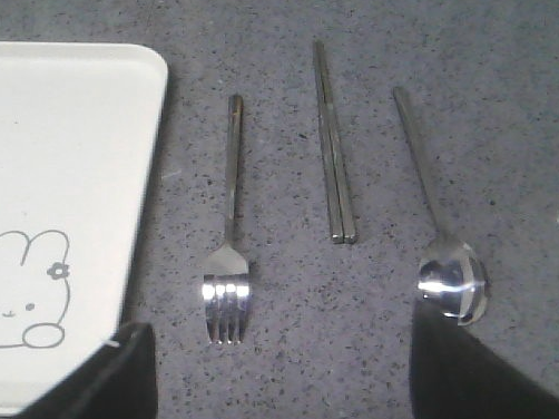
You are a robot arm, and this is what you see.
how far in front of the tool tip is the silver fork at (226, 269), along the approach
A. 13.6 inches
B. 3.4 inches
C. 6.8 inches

C

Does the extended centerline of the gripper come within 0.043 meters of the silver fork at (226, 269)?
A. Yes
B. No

B

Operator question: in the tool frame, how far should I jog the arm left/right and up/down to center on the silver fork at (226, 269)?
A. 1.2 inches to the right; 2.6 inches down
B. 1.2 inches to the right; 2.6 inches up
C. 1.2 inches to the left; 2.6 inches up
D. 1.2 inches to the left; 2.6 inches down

D

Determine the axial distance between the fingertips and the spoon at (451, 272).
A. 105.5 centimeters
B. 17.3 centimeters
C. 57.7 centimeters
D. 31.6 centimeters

B

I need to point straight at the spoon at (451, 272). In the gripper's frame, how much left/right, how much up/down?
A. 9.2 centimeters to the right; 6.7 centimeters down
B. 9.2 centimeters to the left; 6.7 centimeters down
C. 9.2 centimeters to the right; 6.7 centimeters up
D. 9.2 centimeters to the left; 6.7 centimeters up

A

